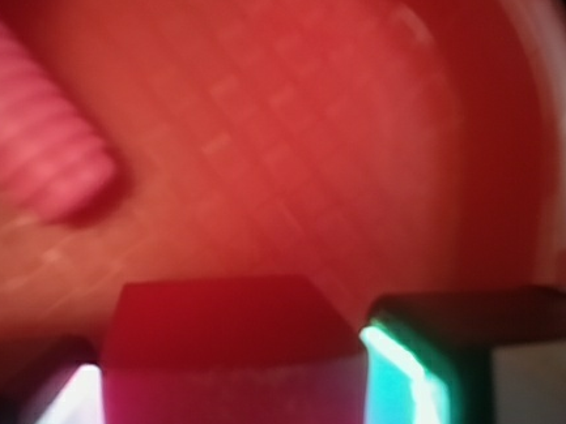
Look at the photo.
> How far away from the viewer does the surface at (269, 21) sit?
8.6 cm
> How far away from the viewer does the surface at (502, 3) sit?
8.2 cm
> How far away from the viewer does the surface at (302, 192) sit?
8.5 cm
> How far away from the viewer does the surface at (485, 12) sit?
8.4 cm
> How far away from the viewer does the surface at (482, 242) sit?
8.8 cm
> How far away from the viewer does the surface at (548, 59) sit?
8.1 cm
